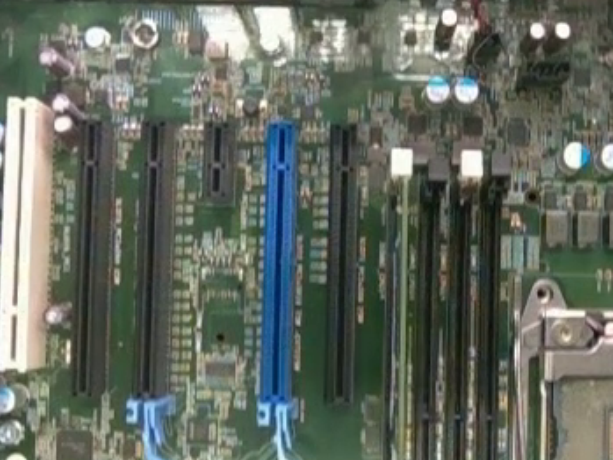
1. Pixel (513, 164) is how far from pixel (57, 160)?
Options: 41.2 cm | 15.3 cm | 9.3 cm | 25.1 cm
15.3 cm
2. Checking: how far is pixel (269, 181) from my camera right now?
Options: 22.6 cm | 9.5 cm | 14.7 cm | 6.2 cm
22.6 cm
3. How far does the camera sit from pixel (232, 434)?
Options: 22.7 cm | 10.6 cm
22.7 cm
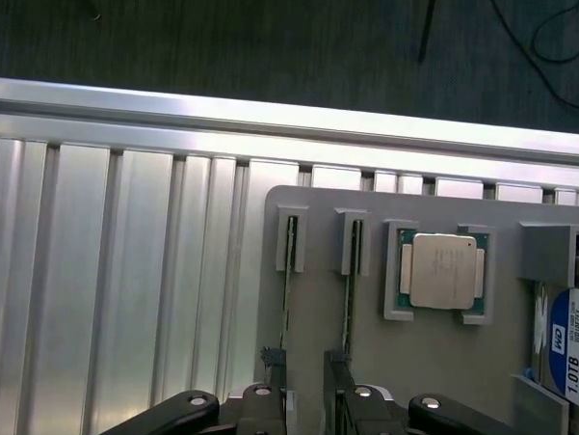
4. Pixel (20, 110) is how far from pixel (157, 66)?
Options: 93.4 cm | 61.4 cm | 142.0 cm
93.4 cm
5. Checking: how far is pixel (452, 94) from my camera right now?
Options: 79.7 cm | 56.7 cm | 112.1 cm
112.1 cm
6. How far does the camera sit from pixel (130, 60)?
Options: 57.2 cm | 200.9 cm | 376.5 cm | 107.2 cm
107.2 cm
